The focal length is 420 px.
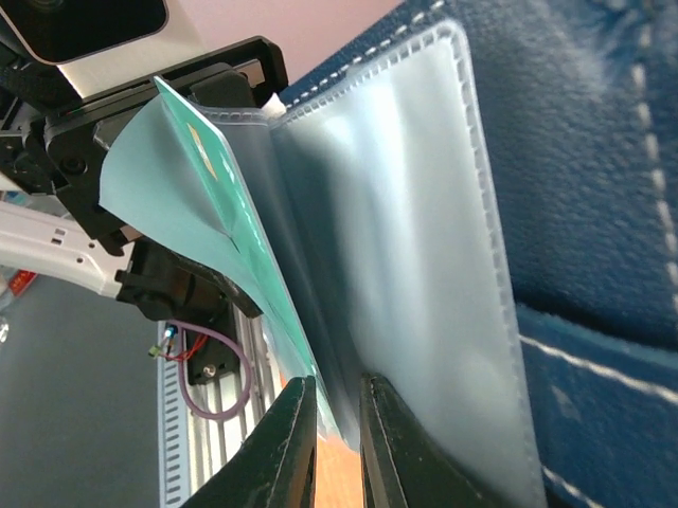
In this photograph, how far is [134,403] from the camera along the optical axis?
538 millimetres

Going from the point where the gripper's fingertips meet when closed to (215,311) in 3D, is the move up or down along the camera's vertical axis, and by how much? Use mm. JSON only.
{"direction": "down", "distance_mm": 43}

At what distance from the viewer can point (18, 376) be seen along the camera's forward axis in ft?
2.136

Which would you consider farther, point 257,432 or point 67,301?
point 67,301

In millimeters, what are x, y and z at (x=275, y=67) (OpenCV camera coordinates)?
(-25, -77, 174)

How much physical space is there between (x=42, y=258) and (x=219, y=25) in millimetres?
375

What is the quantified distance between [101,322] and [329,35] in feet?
1.814

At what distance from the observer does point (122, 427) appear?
0.528 meters

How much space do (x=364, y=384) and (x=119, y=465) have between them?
1.806ft

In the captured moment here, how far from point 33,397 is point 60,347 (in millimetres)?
77

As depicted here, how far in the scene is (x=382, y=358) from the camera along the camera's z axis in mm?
90

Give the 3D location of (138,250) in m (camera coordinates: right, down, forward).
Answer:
(-0.208, -0.001, 0.436)

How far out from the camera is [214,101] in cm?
14.5

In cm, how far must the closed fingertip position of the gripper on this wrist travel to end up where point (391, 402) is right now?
2.1

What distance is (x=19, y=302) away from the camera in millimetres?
739

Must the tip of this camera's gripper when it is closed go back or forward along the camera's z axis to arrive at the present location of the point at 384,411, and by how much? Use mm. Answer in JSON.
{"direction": "back", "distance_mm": 21}

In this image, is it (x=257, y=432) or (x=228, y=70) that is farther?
(x=228, y=70)

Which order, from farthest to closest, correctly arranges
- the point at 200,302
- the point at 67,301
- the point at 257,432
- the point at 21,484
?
the point at 67,301 → the point at 21,484 → the point at 200,302 → the point at 257,432

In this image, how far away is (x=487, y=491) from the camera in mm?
68

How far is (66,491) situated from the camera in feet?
1.699

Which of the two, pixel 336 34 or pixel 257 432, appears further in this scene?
pixel 336 34

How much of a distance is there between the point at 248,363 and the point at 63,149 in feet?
1.283

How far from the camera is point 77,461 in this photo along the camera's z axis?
531 millimetres

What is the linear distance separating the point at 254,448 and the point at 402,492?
2.3 centimetres

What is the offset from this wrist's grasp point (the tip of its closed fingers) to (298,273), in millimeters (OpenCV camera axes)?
(-10, -28, 9)

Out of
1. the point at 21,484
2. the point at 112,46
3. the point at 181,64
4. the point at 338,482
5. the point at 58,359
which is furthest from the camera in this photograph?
the point at 58,359

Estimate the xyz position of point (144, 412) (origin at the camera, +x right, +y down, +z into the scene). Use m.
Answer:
(-0.243, 0.205, 0.525)
